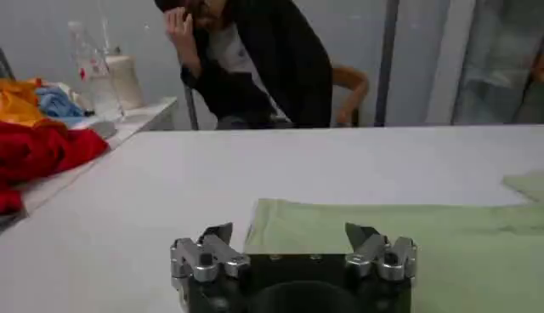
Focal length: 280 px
Between the surface at (x=44, y=26) and the surface at (x=419, y=229), which is at greater depth?
The surface at (x=44, y=26)
Depth-wise, which is further back, the surface at (x=244, y=22) or the green shirt at (x=450, y=257)?
The surface at (x=244, y=22)
For the surface at (x=478, y=62) and the surface at (x=408, y=49), whose distance to the camera is larger?
The surface at (x=408, y=49)
